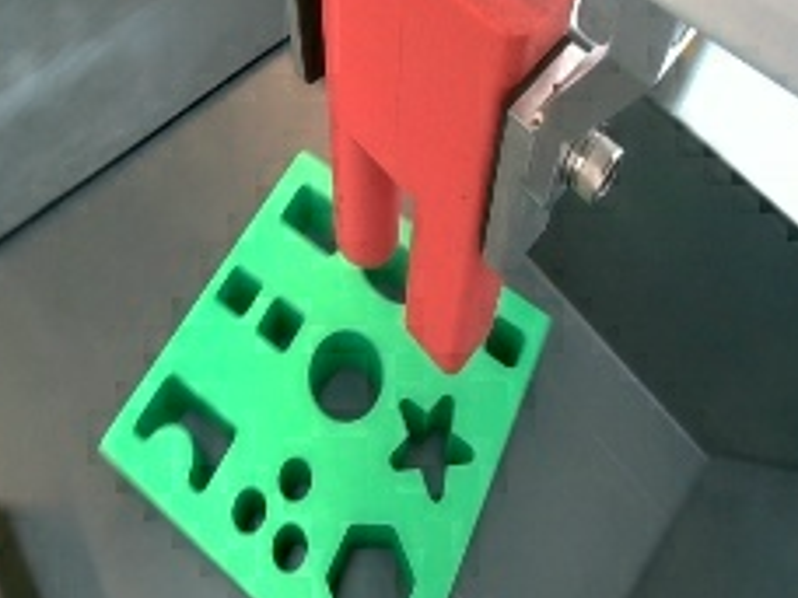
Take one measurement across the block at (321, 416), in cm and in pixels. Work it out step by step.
True span: about 22.6 cm
Endpoints: (183, 323), (473, 519)
Span in the image = sqrt((473 - 183)^2 + (519 - 323)^2) = 350 px
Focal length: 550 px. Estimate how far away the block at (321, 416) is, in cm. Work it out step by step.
Distance from the camera = focal length * true span / span in the image = 550 * 22.6 / 350 = 35.5 cm
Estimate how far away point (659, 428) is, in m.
0.43
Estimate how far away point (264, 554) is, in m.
0.33
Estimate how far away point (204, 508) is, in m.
0.34
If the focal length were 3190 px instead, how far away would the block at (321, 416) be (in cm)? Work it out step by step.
Distance from the camera = focal length * true span / span in the image = 3190 * 22.6 / 350 = 206.0 cm
